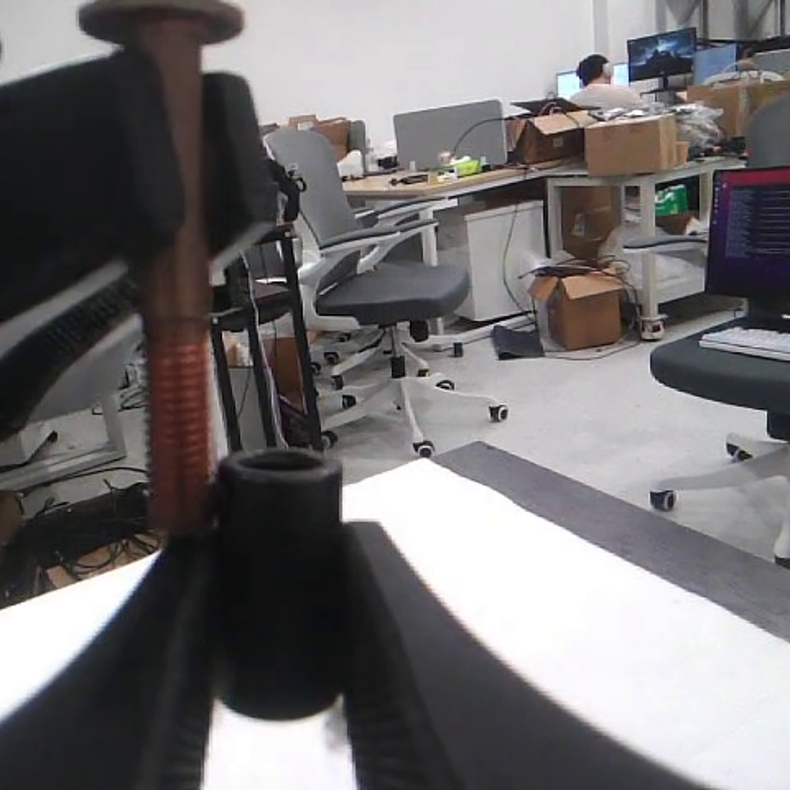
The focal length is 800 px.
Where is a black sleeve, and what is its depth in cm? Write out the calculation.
Pixel: (277, 576)
Edge pixels: (281, 448), (281, 721)
Apparent size = 721 − 448 = 273 px
Actual size ≈ 3.5 cm
Depth = focal length × actual size / apparent size = 800 × 3.5 / 273 = 10.3 cm
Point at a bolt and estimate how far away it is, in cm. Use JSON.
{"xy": [180, 346], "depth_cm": 10.3}
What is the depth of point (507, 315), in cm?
355.5
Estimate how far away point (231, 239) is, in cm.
10.6
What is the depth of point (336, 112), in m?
4.568
